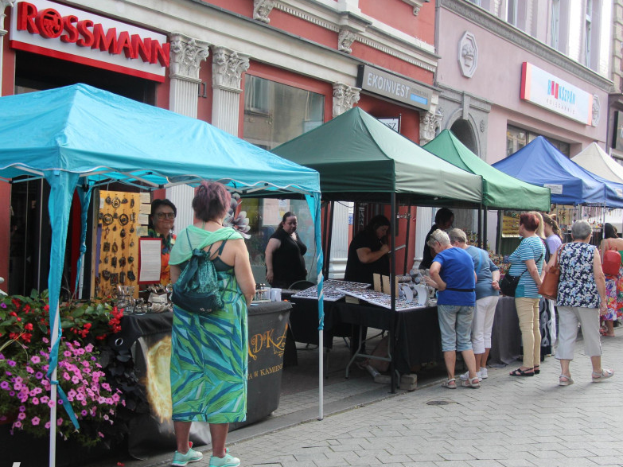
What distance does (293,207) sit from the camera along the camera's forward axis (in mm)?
11891

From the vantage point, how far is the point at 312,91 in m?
11.5

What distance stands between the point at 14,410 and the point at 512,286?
5.75 meters

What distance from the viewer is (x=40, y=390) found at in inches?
160

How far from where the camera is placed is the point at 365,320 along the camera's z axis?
7.29 m

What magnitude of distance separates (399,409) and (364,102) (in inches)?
295

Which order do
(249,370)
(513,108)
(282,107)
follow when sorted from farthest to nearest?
1. (513,108)
2. (282,107)
3. (249,370)

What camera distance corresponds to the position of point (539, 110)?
18.5 metres

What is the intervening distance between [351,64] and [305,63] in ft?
3.92

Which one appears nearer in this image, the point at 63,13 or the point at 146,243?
the point at 146,243

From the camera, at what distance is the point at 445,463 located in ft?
15.9

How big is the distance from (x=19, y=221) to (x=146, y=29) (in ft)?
8.77

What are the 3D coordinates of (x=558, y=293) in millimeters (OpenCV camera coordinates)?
(2641, 639, 7710)

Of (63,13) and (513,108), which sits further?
(513,108)

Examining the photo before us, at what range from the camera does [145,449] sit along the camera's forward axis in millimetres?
4780

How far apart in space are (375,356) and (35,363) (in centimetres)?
423

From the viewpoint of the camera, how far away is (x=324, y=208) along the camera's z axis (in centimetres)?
1008

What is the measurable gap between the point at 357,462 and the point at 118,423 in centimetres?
160

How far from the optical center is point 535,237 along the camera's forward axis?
8.03 meters

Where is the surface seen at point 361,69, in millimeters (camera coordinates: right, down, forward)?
(845, -2763, 12188)

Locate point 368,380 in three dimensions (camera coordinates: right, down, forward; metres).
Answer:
(0.61, 1.57, 7.62)

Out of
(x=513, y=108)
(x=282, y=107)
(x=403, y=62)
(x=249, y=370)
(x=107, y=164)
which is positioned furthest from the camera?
(x=513, y=108)
